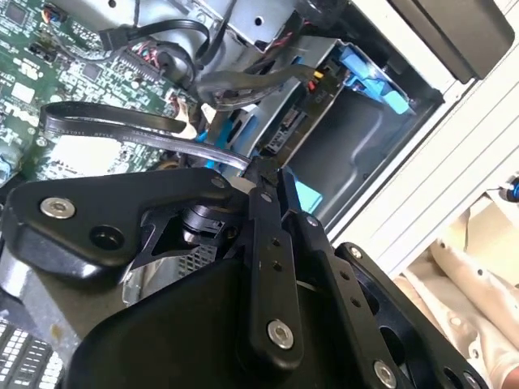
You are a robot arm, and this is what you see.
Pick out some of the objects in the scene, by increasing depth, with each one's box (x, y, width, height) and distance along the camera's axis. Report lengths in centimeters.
blue plastic latch: [340, 46, 70, 68], 19.3 cm
blue plastic latch: [295, 181, 28, 32], 19.9 cm
black cable connector: [98, 27, 36, 24], 23.2 cm
green circuit board: [0, 0, 183, 186], 25.5 cm

